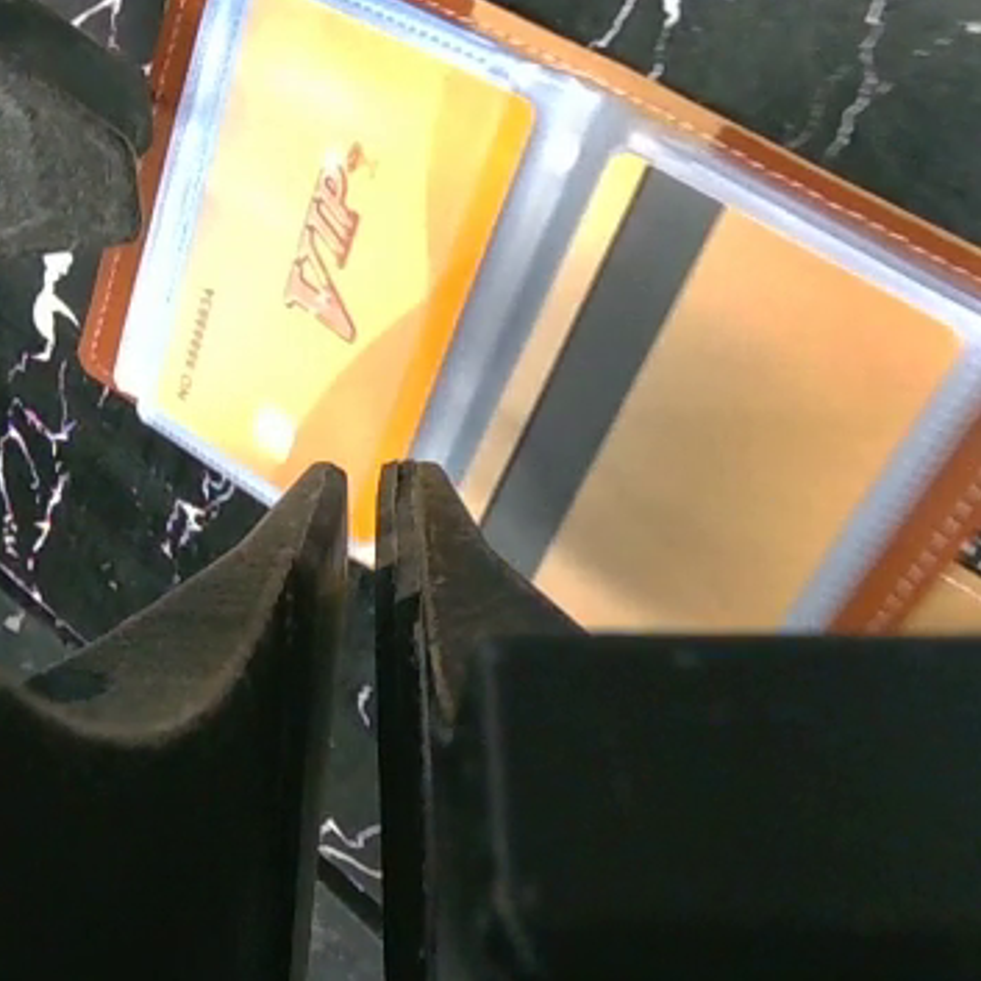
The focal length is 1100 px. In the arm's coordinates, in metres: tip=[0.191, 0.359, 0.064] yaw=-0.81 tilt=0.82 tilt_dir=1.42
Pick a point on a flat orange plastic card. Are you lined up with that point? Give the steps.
Flat orange plastic card: pixel (337, 251)
Going straight down, the gripper lands at: (486, 413)
Error right in the image ≈ -0.028 m
Error up in the image ≈ 0.024 m
Image right, in the arm's axes = (cos(yaw), sin(yaw)) = (cos(-0.81), sin(-0.81)) = (0.689, -0.724)
Image up, in the arm's axes = (-sin(yaw), cos(yaw)) = (0.724, 0.689)
Move = error right × image right + error up × image up = -0.028 × (0.689, -0.724) + 0.024 × (0.724, 0.689) = (-0.002, 0.037) m
Target = tip + move = (0.191, 0.359) + (-0.002, 0.037) = (0.189, 0.396) m
Length of the move = √((-0.002)² + 0.037²) = 0.037 m
Lined up (within 0.02 m)? 0.037 ≥ 0.02, so no
